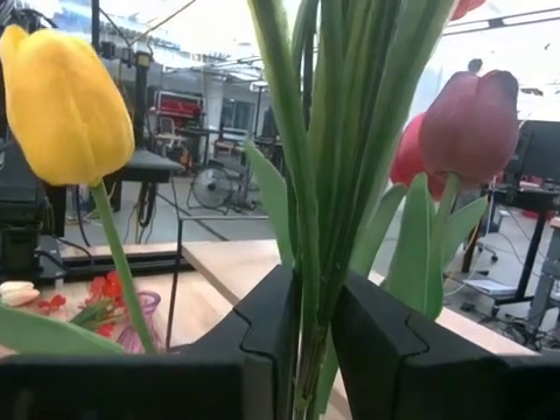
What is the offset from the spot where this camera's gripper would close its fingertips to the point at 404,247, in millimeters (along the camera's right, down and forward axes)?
(36, -5, 29)

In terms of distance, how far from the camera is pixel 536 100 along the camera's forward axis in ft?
13.103

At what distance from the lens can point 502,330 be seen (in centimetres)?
264.0

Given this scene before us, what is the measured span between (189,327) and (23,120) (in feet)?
1.622

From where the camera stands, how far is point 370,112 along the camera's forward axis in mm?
84

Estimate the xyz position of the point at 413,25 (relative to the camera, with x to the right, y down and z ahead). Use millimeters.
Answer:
(28, -39, 80)

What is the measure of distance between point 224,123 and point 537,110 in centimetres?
360.1

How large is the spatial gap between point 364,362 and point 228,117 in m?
5.166

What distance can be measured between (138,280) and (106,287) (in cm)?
9.9

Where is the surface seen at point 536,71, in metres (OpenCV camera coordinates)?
(2.656, -1.435, 3.942)

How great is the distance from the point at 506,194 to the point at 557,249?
1.632 ft

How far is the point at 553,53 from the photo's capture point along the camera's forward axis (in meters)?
3.846

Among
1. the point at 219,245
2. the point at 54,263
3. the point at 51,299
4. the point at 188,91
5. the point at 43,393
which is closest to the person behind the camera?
the point at 43,393

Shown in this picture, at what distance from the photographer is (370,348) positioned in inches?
2.88

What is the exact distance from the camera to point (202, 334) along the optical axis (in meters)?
0.542

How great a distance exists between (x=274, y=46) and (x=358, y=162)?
32mm

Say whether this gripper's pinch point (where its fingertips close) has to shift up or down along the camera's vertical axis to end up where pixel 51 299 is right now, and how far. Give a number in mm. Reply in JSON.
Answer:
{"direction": "down", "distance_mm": 117}

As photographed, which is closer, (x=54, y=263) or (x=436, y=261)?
(x=436, y=261)

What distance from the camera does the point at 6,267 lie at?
0.578m

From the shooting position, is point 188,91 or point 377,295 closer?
point 377,295

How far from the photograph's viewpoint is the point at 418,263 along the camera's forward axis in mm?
135

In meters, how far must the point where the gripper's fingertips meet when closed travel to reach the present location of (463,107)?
0.087

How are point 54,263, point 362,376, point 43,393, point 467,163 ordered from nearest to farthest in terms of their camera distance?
point 43,393, point 362,376, point 467,163, point 54,263

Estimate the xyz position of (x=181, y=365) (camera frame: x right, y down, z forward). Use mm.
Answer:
(-9, 15, 35)

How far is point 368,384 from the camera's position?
7.5 centimetres

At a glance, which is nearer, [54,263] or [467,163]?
[467,163]

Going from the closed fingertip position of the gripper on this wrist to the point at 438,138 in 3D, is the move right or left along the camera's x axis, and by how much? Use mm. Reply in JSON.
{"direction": "right", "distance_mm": 51}
